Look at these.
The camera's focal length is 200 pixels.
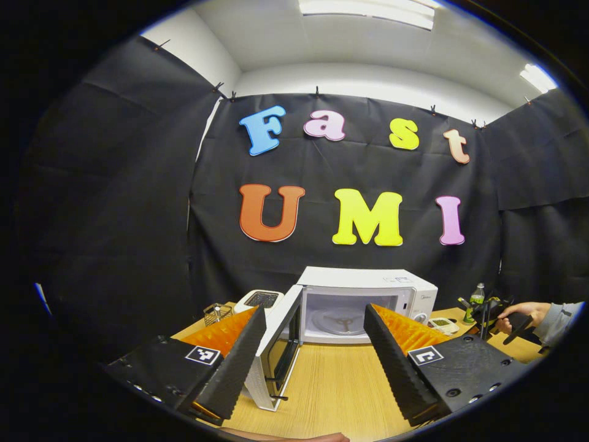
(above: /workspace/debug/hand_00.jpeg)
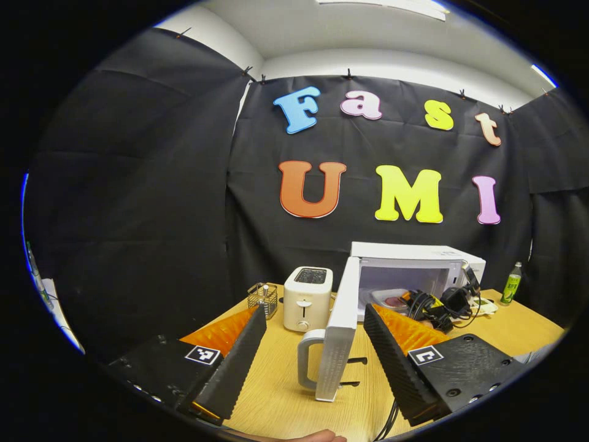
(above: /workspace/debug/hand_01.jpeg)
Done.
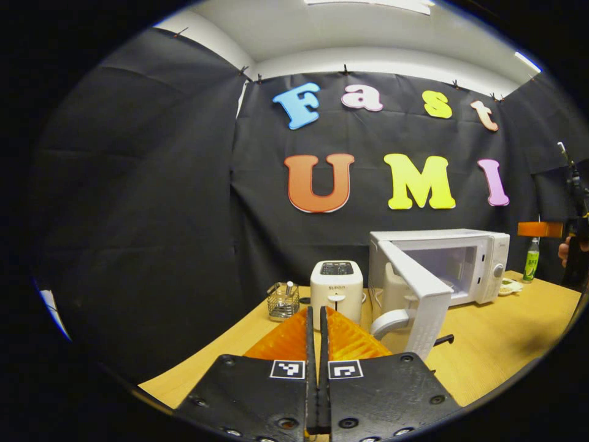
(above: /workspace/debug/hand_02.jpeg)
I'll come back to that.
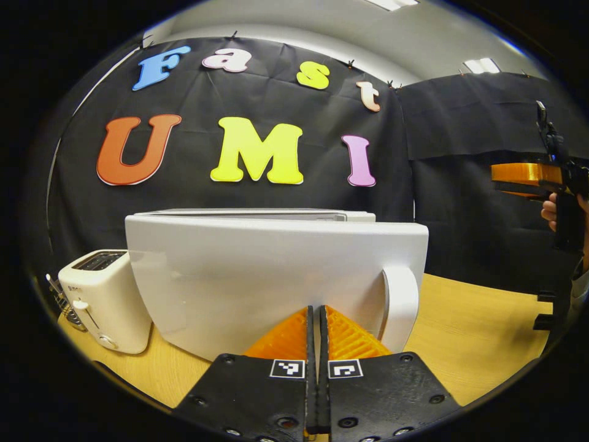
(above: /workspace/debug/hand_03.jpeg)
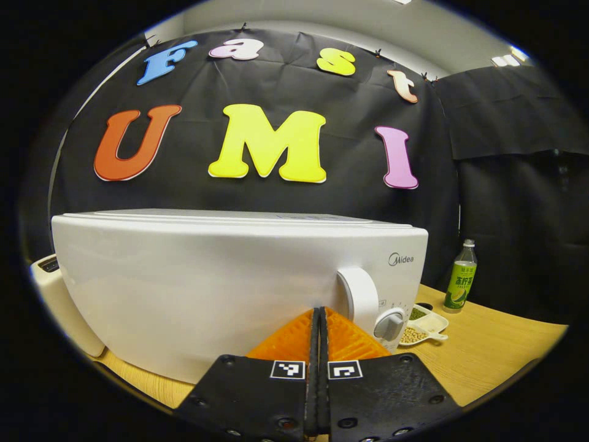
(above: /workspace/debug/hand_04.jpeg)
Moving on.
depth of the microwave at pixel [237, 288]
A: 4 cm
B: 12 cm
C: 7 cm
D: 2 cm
B
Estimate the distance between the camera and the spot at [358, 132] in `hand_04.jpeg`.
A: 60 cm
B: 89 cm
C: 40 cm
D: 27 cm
A
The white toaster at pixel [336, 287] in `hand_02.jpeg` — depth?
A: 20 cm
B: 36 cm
B
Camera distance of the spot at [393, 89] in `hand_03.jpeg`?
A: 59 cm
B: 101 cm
B
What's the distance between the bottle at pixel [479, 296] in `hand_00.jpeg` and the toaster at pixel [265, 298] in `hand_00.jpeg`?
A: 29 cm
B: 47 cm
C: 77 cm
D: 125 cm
C
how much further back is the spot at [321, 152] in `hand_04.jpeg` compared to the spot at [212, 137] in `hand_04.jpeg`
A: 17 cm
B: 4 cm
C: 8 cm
C
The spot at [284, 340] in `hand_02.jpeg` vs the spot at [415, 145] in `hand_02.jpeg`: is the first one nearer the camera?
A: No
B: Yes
B
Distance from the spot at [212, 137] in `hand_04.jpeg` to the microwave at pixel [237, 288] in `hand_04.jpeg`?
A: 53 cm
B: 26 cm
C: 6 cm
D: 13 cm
A
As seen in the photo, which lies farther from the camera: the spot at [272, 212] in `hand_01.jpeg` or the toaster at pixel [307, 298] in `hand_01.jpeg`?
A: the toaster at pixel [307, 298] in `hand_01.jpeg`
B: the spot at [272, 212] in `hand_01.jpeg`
B
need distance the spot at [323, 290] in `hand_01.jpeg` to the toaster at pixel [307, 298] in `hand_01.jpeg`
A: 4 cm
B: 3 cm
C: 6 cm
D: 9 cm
A
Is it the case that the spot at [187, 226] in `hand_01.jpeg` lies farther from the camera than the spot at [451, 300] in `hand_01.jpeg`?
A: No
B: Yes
B
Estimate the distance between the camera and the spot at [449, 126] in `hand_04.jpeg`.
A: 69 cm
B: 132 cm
A
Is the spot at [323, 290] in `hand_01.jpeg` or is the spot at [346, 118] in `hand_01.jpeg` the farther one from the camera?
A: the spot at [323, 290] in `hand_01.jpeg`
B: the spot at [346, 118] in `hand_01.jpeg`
B
